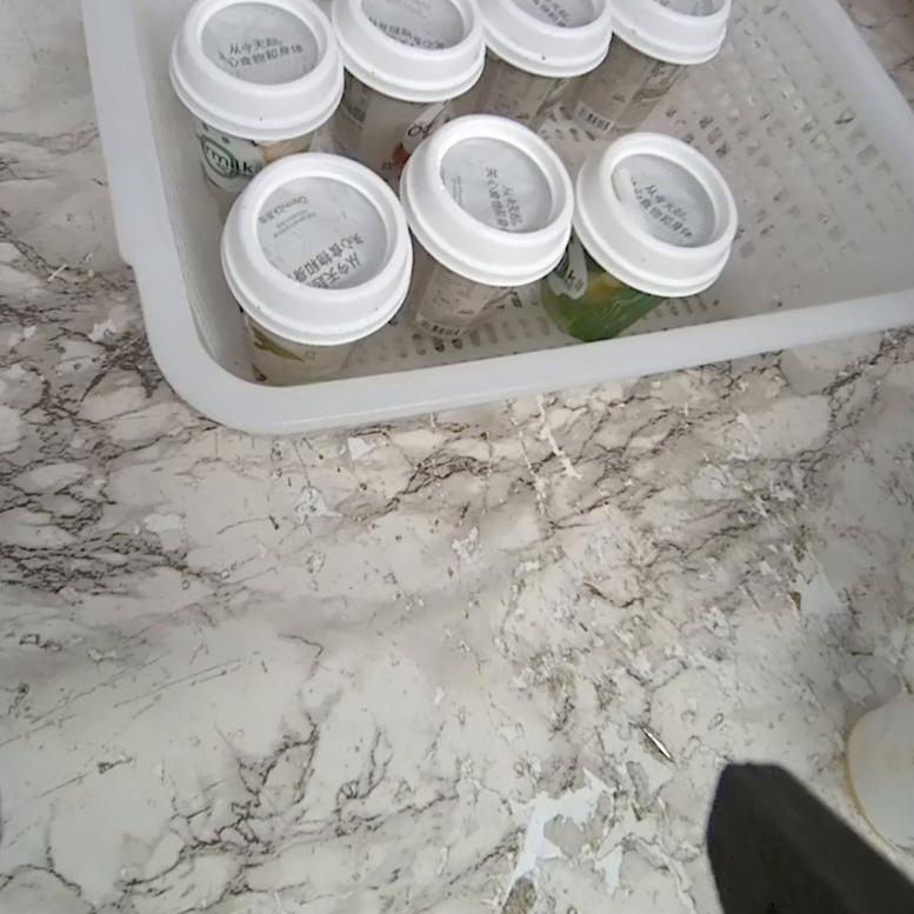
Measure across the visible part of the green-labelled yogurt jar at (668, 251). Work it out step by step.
True size ≈ 5.8 cm
Edge pixels: (574, 222), (722, 269)
Size in pixels = sqrt((722 - 574)^2 + (269 - 222)^2) = 155 px
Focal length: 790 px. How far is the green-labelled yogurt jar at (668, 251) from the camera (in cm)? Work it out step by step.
Depth = focal length * true size / size in pixels = 790 * 5.8 / 155 = 29.6 cm
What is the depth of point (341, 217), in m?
0.29
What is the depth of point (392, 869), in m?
0.28
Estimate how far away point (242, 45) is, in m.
0.33
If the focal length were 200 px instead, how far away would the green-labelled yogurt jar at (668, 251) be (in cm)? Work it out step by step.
Depth = focal length * true size / size in pixels = 200 * 5.8 / 155 = 7.5 cm
